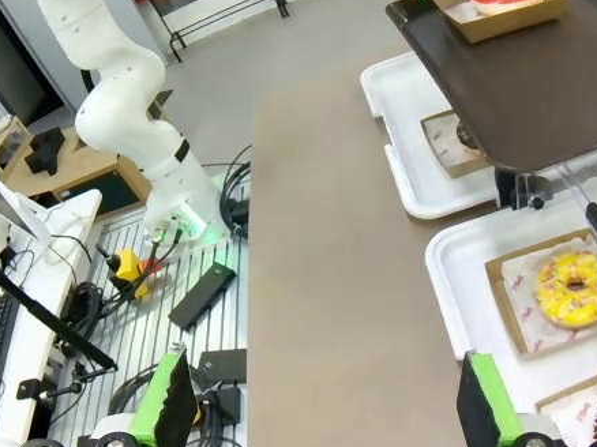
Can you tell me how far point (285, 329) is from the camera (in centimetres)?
63.6

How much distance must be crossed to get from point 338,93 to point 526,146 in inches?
25.35

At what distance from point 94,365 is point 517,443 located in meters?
0.946

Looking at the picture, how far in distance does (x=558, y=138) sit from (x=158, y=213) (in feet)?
2.747

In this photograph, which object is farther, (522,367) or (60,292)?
(60,292)

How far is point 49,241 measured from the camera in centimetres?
96.7

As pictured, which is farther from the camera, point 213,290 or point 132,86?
point 213,290

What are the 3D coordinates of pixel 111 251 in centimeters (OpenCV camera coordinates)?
(-45.5, 6.8, 114.0)

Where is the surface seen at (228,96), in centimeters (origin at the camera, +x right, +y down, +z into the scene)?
(-46.5, -84.3, 317.1)

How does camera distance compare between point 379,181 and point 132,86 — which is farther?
point 132,86

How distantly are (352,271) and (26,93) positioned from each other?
429.3 cm

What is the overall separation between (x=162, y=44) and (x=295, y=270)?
3.941 metres

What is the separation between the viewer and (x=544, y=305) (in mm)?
480

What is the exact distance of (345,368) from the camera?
56.3cm

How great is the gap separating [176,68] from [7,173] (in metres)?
1.669

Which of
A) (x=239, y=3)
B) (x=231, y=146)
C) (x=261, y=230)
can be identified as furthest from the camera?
(x=239, y=3)

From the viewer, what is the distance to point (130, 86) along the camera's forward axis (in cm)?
83.7

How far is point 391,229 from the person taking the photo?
2.241ft

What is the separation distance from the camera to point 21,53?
153.41 inches

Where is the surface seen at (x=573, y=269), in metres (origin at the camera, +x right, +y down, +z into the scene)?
(0.302, 0.051, 0.484)

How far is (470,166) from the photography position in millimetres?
672

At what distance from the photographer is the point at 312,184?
32.22 inches

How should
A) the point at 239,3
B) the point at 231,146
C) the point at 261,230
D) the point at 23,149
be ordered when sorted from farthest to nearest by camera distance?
1. the point at 239,3
2. the point at 23,149
3. the point at 231,146
4. the point at 261,230
